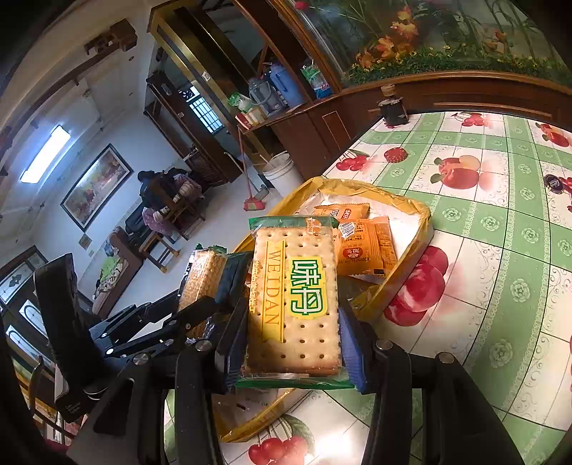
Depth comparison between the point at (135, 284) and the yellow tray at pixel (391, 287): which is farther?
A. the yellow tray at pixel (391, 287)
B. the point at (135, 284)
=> B
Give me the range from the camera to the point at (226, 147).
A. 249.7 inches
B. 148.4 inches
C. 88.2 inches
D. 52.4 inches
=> B
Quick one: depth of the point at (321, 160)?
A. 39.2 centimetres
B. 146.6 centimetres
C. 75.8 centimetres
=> B
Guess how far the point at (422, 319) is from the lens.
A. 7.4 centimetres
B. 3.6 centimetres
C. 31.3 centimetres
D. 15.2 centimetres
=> D
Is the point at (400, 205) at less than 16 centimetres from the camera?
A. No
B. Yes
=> A
